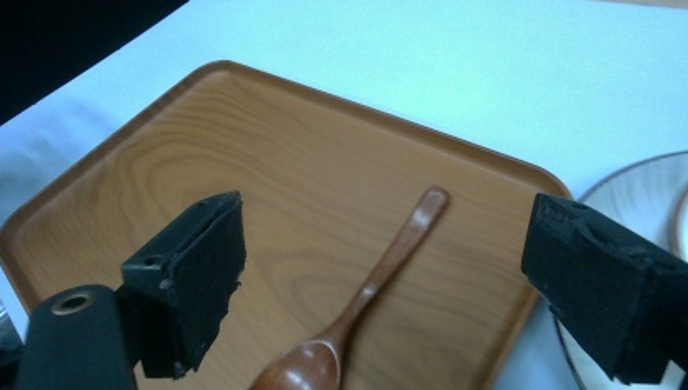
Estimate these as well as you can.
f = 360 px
depth from camera for point (277, 370)
In cm, please. Leave out the unit.

19.0

What's the depth to point (485, 99)? In cm, please. Leave out the unit.

28.6

Is distance camera to point (57, 69) smaller than 30 cm? Write 1 for yes and 0 for no.

0

